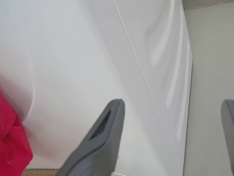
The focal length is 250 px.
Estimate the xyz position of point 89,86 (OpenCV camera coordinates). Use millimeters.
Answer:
(-30, -2, 279)

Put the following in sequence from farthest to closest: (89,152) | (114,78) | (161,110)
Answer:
1. (161,110)
2. (114,78)
3. (89,152)

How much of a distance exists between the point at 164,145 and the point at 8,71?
24.6cm

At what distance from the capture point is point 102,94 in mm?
283

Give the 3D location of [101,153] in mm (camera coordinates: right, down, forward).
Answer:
(-5, 22, 83)

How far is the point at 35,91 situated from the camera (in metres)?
0.311

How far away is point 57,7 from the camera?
219 millimetres

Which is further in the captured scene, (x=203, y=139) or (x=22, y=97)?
(x=203, y=139)

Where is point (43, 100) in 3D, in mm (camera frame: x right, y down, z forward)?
(-88, 15, 319)

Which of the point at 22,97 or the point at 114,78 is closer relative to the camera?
the point at 114,78

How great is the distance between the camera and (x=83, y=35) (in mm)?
233

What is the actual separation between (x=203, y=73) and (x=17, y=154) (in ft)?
1.807

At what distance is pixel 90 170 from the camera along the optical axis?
7.6 cm

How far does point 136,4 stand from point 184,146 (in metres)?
0.340

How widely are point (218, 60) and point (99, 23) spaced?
61.0 cm

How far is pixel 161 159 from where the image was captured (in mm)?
370

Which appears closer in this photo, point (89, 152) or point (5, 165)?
point (89, 152)

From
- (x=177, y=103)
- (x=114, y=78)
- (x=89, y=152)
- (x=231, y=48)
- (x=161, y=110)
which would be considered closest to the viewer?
(x=89, y=152)

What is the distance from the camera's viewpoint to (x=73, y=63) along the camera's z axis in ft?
0.857

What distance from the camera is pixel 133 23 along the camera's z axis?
303mm

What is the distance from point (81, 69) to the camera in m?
0.265

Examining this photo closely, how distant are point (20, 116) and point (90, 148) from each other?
1.022 ft

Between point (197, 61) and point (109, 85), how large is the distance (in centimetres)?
56.8
